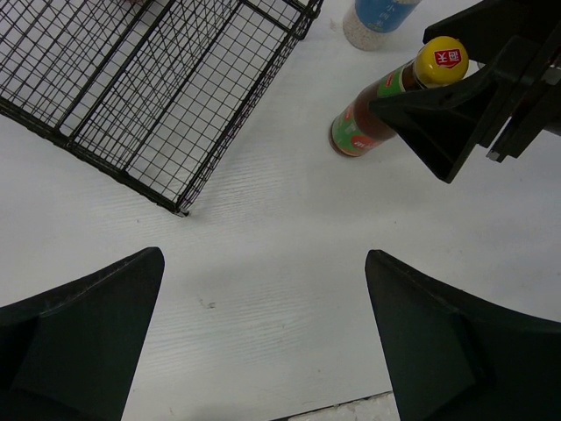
- Checking: how far is the point at (260, 103) from my camera right now in cm? No need to be exact. Tell me briefly.
- 39 cm.
- How far from the camera would you say the point at (488, 55) is in cm? No need to be exact. Tell me briefly.
- Roughly 24 cm.
- Depth comparison between the point at (116, 175) and the point at (204, 126): which is farther? Tell me briefly.
- Farther: the point at (204, 126)
- The point at (488, 55) and the point at (126, 13): distance in cm? No need to be exact. Tell me briefly.
- Just about 34 cm.
- dist the point at (21, 137) to the point at (116, 175) in cm? No need to be exact. Tell me briefly.
- 13 cm
- I need to know: is the point at (21, 137) over 70 cm from the camera?
- no
- Is the separation between the point at (126, 13) and the camera under 80 cm?
- yes
- distance the point at (260, 103) and the point at (286, 255)
(in cm) No need to be exact. Tell me briefly.
- Looks like 17 cm.
